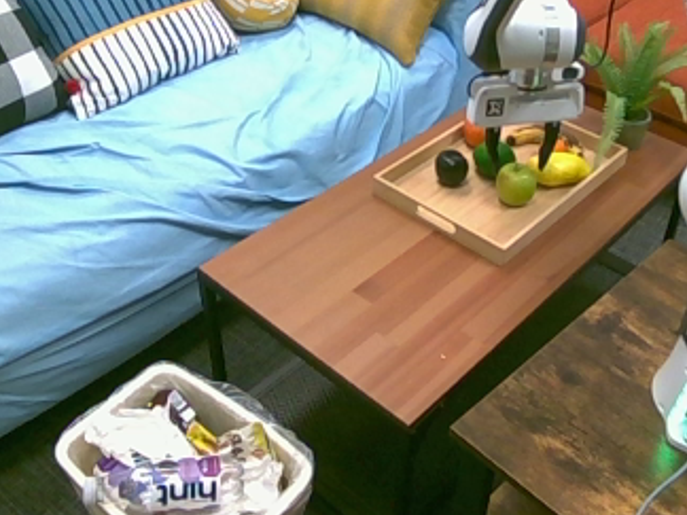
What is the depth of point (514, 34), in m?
1.22
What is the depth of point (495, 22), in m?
1.19
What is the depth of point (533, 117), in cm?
141.7
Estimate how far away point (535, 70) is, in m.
1.35
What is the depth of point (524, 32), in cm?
122.6
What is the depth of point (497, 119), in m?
1.40
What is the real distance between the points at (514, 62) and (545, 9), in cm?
9.1
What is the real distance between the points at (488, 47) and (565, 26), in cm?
11.7
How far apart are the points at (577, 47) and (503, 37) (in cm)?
11.8
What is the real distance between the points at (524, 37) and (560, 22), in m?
0.06
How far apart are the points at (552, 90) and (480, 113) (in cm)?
13.0
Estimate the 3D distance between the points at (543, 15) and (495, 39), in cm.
8.7
